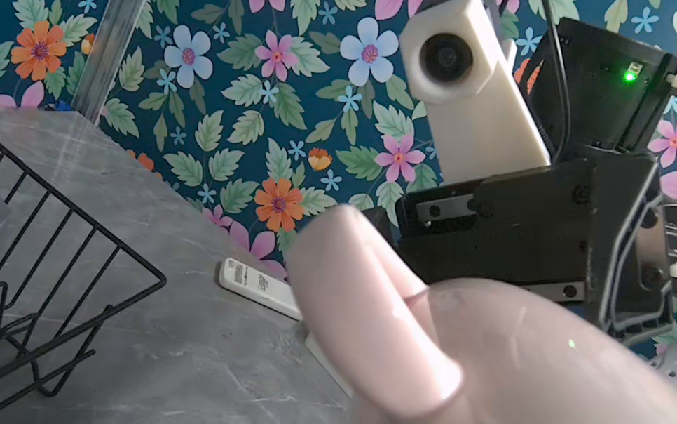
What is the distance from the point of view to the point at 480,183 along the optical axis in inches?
8.77

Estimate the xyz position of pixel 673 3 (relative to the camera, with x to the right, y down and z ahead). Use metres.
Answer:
(0.426, -0.245, 0.599)

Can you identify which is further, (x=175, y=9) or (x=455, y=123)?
(x=175, y=9)

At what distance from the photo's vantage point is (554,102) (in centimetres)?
25.2

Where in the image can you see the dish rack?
(3,292)

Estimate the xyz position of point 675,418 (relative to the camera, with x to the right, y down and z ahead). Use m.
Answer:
(0.048, 0.027, 0.063)

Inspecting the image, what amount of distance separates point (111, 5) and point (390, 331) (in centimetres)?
87.3

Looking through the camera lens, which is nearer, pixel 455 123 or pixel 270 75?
pixel 455 123

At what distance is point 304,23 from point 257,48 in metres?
0.09

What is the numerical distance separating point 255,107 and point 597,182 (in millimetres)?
668

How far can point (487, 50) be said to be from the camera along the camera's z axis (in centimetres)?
19.0

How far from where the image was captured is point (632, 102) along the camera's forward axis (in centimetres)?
25.0

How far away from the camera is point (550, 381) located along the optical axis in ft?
0.23

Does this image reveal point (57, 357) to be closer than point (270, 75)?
Yes

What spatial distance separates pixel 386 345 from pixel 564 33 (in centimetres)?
23.9

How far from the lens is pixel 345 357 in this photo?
6.9 centimetres

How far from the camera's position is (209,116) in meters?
0.81

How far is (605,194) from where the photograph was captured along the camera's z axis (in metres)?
0.17
